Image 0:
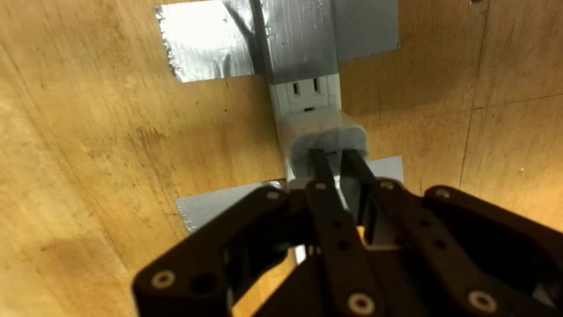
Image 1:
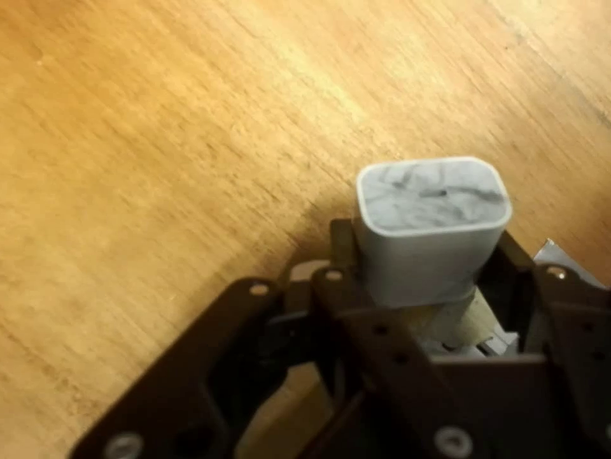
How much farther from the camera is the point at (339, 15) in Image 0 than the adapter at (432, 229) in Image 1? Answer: 85 millimetres
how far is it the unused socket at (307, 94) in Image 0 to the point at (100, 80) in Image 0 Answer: 135 millimetres
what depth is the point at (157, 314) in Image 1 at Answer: 200 millimetres
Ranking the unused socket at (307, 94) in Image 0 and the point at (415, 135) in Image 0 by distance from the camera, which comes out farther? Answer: The point at (415, 135) in Image 0
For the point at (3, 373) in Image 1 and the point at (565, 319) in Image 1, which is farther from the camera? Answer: The point at (3, 373) in Image 1
